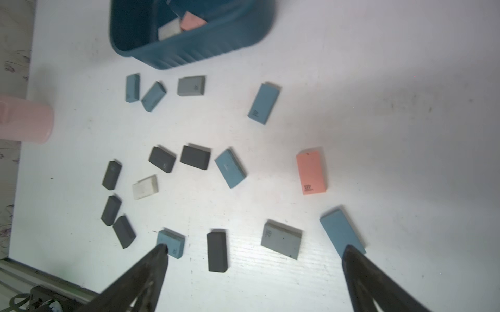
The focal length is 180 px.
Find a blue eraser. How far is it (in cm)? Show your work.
Pixel: (336, 224)
Edges: (331, 241), (353, 229)
Size in pixels = sqrt((353 - 331)^2 + (241 - 229)^2) = 25 px
Real size: about 2.5 cm
Distance = focal length * real size / size in pixels = 180 * 2.5 / 25 = 18.0 cm
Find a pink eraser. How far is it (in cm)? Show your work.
Pixel: (308, 159)
Edges: (299, 175), (322, 171)
Size in pixels = sqrt((322 - 299)^2 + (175 - 171)^2) = 23 px
Real size: about 2.5 cm
Distance = focal length * real size / size in pixels = 180 * 2.5 / 23 = 19.6 cm
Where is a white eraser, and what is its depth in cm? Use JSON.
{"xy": [144, 187], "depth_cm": 28.4}
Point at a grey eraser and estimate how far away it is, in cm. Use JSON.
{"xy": [191, 85], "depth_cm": 26.6}
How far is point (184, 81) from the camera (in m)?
0.27
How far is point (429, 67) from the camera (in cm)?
17.5
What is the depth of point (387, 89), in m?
0.19
